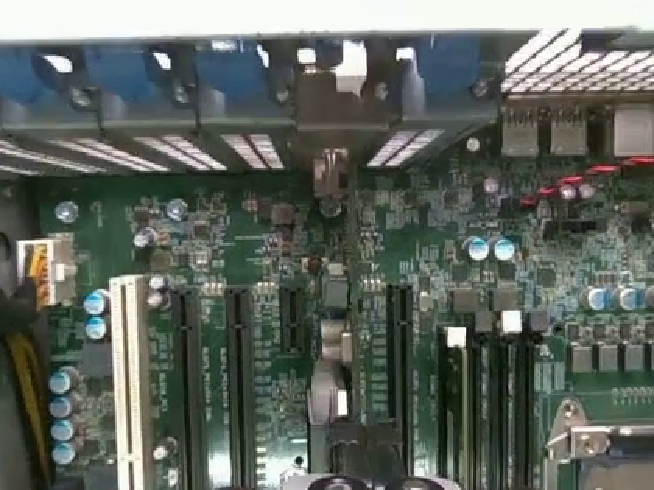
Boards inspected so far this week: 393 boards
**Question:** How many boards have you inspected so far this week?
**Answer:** I have inspected 393 boards so far this week.

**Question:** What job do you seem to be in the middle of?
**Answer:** I seem to be working on a computer's green motherboard, perhaps fitting or removing a part.

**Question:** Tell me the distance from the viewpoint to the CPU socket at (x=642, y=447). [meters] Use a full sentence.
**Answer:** From the viewpoint of this photo, the CPU socket at (x=642, y=447) is 0.238 m away.

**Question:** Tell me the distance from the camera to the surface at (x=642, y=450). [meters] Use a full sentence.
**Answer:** The surface at (x=642, y=450) has a depth from the camera of 0.238 m.

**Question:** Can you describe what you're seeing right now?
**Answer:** I see a green motherboard inside an open computer case, with a row of card slots, blue-topped capacitors, a red twisted wire and metal slot covers along the top.

